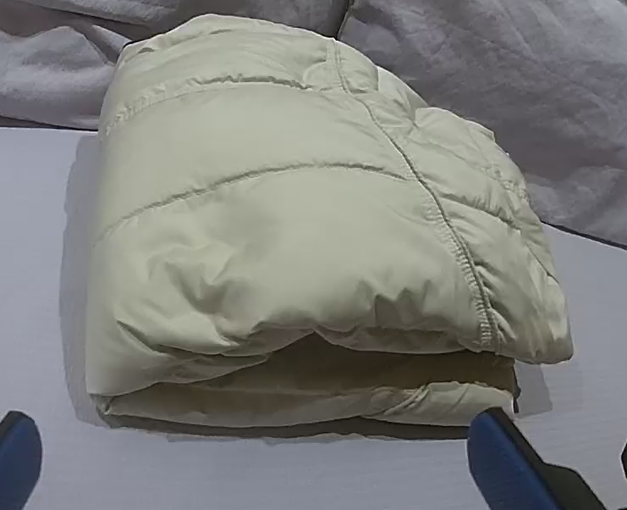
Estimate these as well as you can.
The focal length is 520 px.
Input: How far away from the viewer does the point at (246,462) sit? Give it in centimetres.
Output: 24.7 centimeters.
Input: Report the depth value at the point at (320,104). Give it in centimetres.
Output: 29.8 centimeters.
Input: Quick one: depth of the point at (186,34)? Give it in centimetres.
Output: 34.5 centimeters.
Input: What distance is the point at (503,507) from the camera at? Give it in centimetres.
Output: 9.5 centimeters.
